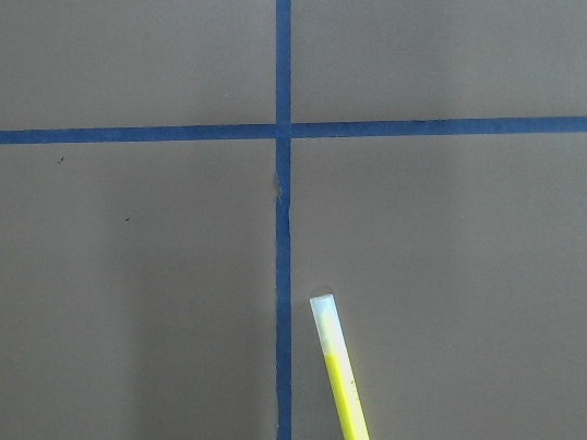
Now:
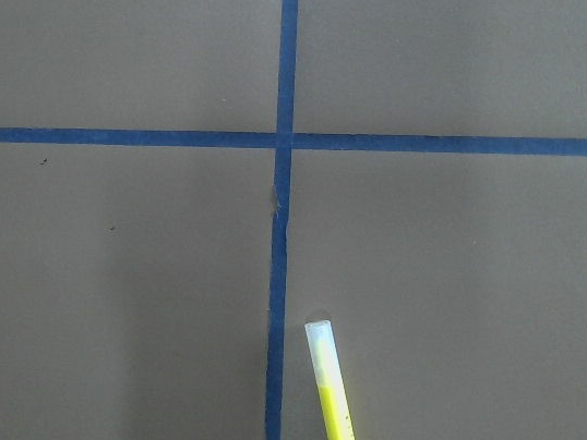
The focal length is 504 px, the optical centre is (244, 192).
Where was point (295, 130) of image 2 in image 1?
[293, 120]
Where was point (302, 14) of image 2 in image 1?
[295, 13]
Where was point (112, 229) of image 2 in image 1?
[128, 219]
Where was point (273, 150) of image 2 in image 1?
[273, 140]
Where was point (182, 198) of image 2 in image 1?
[191, 188]
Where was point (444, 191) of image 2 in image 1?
[432, 170]
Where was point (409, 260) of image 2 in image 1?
[403, 236]
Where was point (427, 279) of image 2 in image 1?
[420, 252]
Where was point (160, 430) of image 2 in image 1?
[180, 404]
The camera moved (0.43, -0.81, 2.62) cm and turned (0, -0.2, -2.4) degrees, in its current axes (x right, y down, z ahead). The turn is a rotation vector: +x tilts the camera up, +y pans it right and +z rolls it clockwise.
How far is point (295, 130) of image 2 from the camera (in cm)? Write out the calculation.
Match in image 1: (293, 120)
Lens distortion: small
With the camera's turn undone = (293, 120) rotated by (0, 0.2, 2.4) degrees = (298, 122)
Parallax in y = 122 - 130 = -8 px, too small to triangulate
Depth ≈ 31.6 cm
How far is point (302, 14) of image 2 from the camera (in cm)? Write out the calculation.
Match in image 1: (295, 13)
Lens distortion: small
With the camera's turn undone = (295, 13) rotated by (0, 0.2, 2.4) degrees = (304, 15)
Parallax in x = 304 - 302 = 2 px, too small to triangulate
Depth ≈ 31.7 cm
